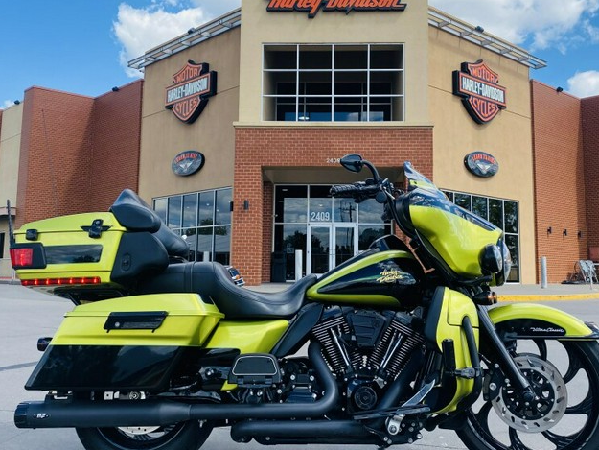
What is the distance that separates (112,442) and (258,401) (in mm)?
963

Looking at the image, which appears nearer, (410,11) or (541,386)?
(541,386)

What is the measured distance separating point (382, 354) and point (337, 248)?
1791cm

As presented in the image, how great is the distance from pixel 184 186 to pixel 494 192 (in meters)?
12.5

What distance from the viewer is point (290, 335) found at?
127 inches

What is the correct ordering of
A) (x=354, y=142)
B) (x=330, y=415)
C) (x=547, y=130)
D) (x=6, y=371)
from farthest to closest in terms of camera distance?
(x=547, y=130), (x=354, y=142), (x=6, y=371), (x=330, y=415)

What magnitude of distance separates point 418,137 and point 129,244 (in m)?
15.5

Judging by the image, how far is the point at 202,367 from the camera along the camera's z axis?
3.30m

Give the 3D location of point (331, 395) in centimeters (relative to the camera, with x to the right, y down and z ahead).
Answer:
(17, 89, 310)

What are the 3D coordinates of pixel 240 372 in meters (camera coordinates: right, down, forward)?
(-0.32, 0.79, 3.18)

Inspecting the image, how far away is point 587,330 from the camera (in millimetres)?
3254

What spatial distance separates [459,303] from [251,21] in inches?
680

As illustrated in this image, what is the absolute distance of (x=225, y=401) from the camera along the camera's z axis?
3.27 metres

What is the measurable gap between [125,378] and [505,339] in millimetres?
2156

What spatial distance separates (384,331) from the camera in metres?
3.18

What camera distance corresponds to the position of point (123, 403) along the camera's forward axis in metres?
3.27

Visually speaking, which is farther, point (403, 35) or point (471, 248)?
point (403, 35)

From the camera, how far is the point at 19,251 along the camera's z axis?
3265mm

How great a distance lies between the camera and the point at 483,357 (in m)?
3.34

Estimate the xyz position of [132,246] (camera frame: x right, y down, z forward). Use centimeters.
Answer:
(-94, 12, 328)

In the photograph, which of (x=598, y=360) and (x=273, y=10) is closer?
(x=598, y=360)

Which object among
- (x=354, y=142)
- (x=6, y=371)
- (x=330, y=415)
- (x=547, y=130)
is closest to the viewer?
(x=330, y=415)

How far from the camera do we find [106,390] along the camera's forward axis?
10.6ft
